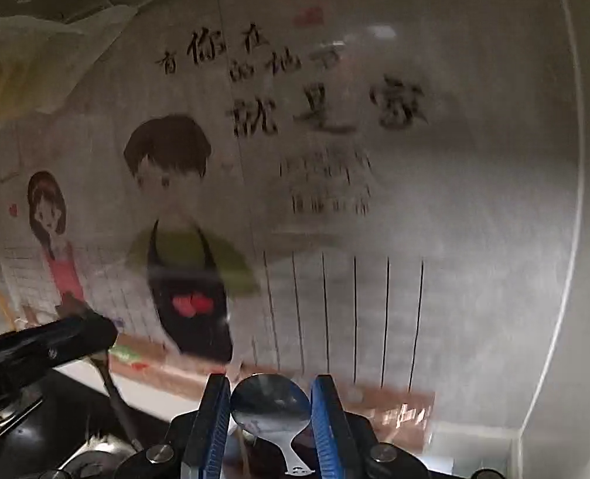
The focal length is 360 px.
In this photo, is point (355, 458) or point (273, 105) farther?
point (273, 105)

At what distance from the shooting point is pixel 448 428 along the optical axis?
0.440 metres

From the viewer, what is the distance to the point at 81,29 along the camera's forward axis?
1.263 feet

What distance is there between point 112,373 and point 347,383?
56.0 cm

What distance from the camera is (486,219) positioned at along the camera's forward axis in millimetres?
352

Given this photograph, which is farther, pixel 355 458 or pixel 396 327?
pixel 396 327

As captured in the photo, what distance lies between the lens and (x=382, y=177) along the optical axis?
0.386m

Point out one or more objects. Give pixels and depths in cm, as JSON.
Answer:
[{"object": "cartoon wall sticker", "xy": [178, 247], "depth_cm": 53.4}]

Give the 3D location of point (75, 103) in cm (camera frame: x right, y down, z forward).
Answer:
(-38.2, -25.9, 52.8)

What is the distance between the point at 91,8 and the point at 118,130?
0.750 feet

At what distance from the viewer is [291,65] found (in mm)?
381

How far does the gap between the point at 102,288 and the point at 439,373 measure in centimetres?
63.8

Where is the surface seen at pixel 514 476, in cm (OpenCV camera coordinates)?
(30.3, 29.7, 33.7)

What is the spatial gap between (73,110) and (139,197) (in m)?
0.229

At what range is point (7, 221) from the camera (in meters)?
0.765

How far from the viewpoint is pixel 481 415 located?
418 millimetres

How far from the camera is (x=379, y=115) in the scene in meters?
0.365
